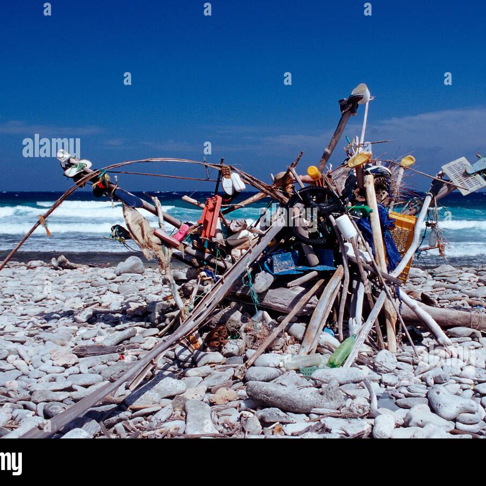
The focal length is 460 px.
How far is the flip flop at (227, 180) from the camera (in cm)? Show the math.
Endpoints: (225, 165), (228, 195)
Actual size: about 37.3 cm
Apparent size = sqrt((228 - 225)^2 + (195 - 165)^2) = 30 px
Distance from the camera = focal length * actual size / apparent size = 460 * 37.3 / 30 = 571.9 cm
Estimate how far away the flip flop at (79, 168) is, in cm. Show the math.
Endpoints: (64, 174), (91, 162)
Actual size: about 35.0 cm
Apparent size = sqrt((91 - 64)^2 + (174 - 162)^2) = 30 px
Distance from the camera = focal length * actual size / apparent size = 460 * 35.0 / 30 = 536.7 cm
